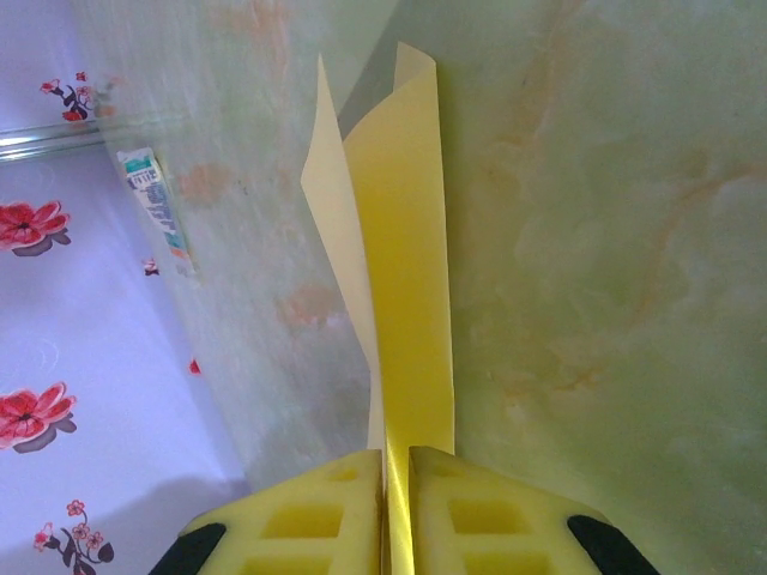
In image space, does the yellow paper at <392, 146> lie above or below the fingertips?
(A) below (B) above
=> B
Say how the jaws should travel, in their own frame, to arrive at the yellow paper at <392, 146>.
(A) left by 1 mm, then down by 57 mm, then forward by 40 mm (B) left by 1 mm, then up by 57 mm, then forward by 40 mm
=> B
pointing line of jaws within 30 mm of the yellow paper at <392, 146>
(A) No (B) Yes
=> A
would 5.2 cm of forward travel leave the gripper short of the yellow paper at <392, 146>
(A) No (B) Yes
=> A
